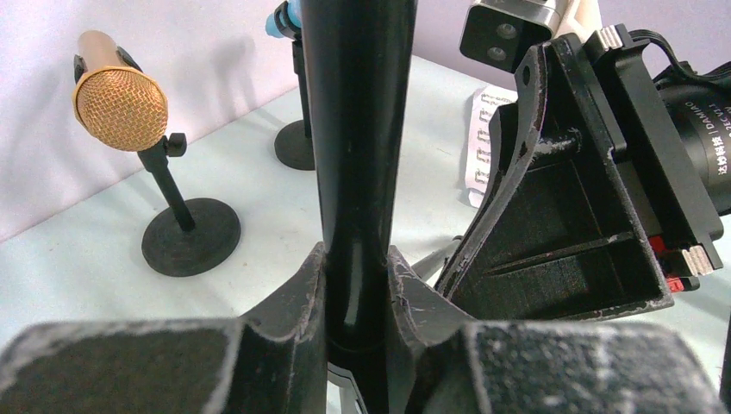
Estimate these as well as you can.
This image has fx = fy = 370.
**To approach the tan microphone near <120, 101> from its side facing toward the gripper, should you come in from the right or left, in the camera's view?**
right

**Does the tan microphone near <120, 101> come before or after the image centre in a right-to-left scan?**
after

